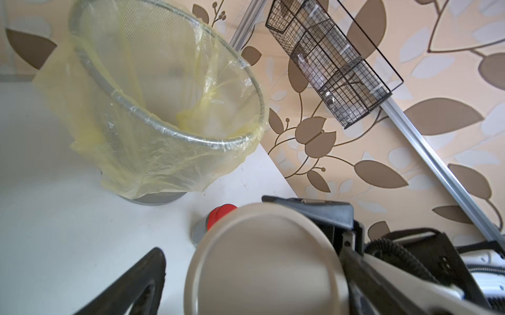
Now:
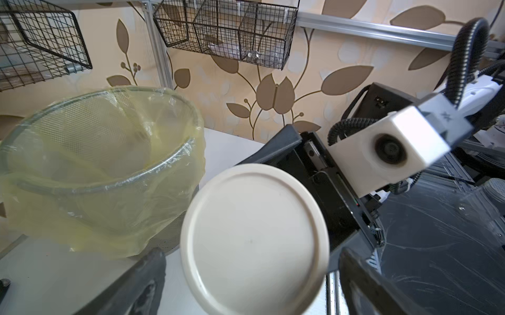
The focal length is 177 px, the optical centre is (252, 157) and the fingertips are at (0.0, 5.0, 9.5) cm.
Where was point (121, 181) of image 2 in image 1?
[180, 133]
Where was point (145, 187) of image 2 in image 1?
[193, 154]
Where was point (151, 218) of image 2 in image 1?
[167, 177]
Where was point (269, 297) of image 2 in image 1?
out of view
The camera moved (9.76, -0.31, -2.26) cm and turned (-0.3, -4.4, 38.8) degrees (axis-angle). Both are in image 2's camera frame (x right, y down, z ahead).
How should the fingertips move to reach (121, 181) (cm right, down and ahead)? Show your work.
Same point in image 1: (180, 133)
Lens distortion: small
Corrected for the turn = (180, 133) rotated by (0.3, 4.4, -38.8) degrees = (195, 177)
Parallax in x = 195 − 121 = 74 px
Pixels from centre = 195 − 252 = -57 px
Depth = (focal length × move right − pixels from centre × move ahead) / parallax = (177 × 9.76 − (-57) × (-2.26)) / 74 = (1727.52 − 128.82) / 74 = 1598.7 / 74 = 21.6 cm
Right of the camera ≈ -16.0 cm
Down from the camera ≈ 2.7 cm
Offset = (right, down, depth) − fingertips = (-16.0, 2.7, 21.6) − (0.0, 5.0, 9.5) = (-16.0, -2.3, 12.1) cm
If I closed now, would that point be between the fingertips? no
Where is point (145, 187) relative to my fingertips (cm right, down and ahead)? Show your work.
Same point in image 1: (193, 154)
Lens distortion: small
Corrected for the turn = (193, 154) rotated by (0.3, 4.4, -38.8) degrees = (217, 186)
Parallax in x = 217 − 145 = 72 px
Pixels from centre = 217 − 252 = -35 px
Depth = (focal length × move right − pixels from centre × move ahead) / parallax = (177 × 9.76 − (-35) × (-2.26)) / 72 = (1727.52 − 79.1) / 72 = 1648.42 / 72 = 22.9 cm
Right of the camera ≈ -13.8 cm
Down from the camera ≈ 3.7 cm
Offset = (right, down, depth) − fingertips = (-13.8, 3.7, 22.9) − (0.0, 5.0, 9.5) = (-13.8, -1.3, 13.4) cm
If I closed now, would that point be between the fingertips? no
